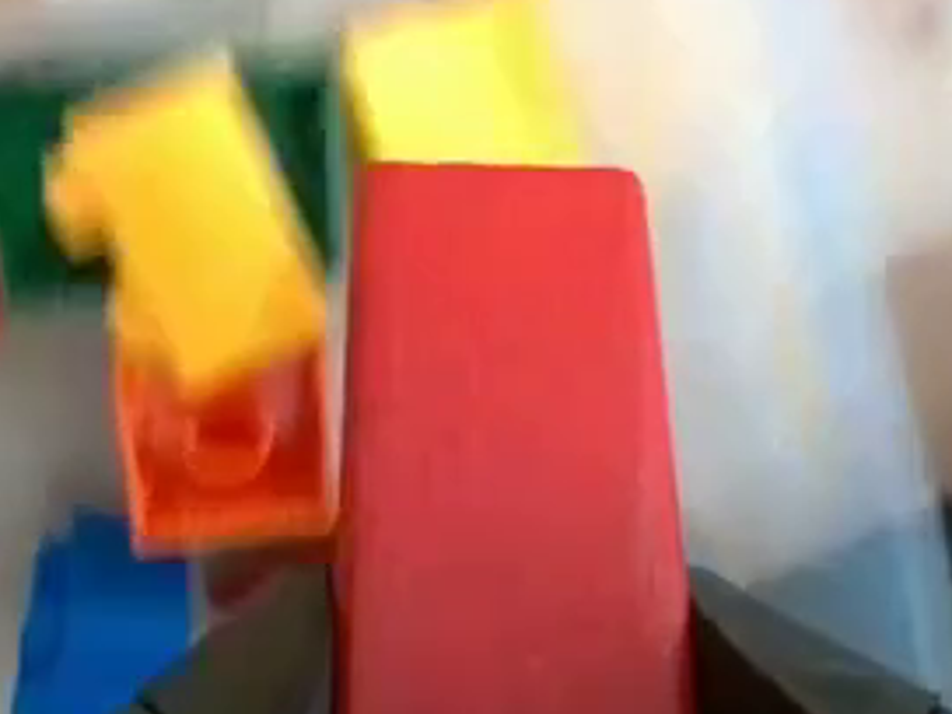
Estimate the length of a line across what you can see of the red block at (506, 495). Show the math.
Physical size ~ 2.8 cm
Edge pixels: (344, 495), (673, 495)
Size in pixels = 673 - 344 = 329 px
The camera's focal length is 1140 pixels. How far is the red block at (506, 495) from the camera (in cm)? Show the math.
Depth = focal length * physical size / size in pixels = 1140 * 2.8 / 329 = 9.7 cm
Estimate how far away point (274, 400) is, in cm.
15.1
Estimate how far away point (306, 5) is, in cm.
17.3
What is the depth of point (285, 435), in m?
0.15
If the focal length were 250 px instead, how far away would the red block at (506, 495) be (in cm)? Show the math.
Depth = focal length * physical size / size in pixels = 250 * 2.8 / 329 = 2.1 cm
